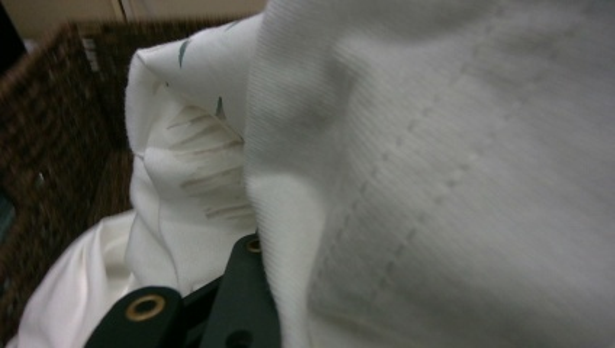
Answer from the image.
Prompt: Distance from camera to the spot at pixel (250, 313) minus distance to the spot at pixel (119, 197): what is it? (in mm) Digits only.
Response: -203

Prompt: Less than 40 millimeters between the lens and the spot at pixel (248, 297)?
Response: No

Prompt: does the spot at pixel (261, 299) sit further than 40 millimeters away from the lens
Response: Yes

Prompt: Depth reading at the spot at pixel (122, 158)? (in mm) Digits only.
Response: 299

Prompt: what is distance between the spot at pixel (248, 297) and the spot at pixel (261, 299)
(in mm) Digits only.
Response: 3

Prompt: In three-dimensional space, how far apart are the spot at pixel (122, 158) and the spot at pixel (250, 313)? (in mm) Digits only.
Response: 292

